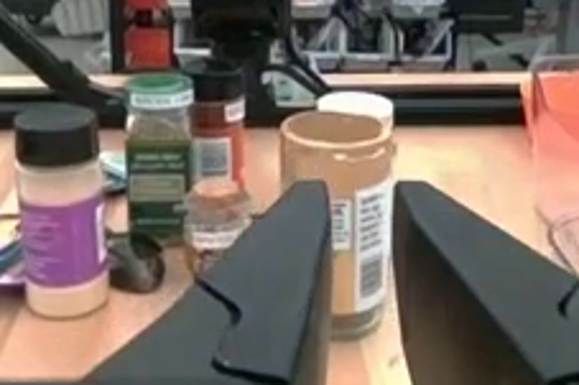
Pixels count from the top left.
[request] Looking at the picture, what's the actual width of the jar near (57, 172)?
[reply] 42 millimetres
[request] Determine the length of the jar near (57, 172).
[reply] 115 millimetres
[request] From this vantage point, how far off is the jar near (57, 172)?
[reply] 428 millimetres
